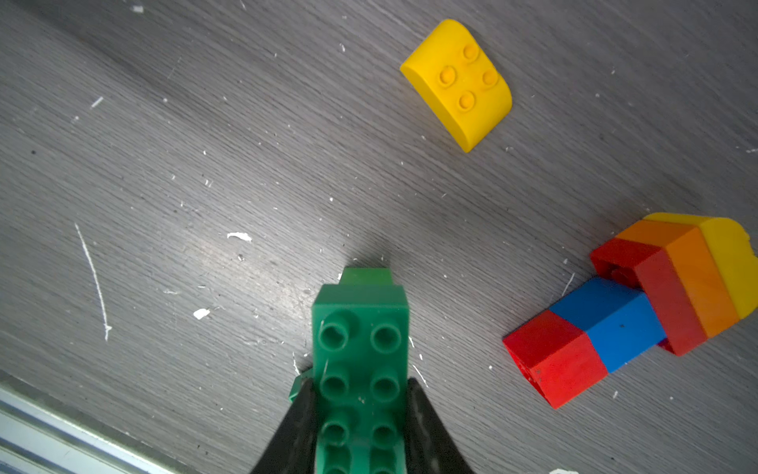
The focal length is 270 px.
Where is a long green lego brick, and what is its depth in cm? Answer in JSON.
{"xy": [359, 313], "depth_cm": 8.1}
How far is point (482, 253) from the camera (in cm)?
17.6
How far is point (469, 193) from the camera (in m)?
0.170
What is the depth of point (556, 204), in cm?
17.0
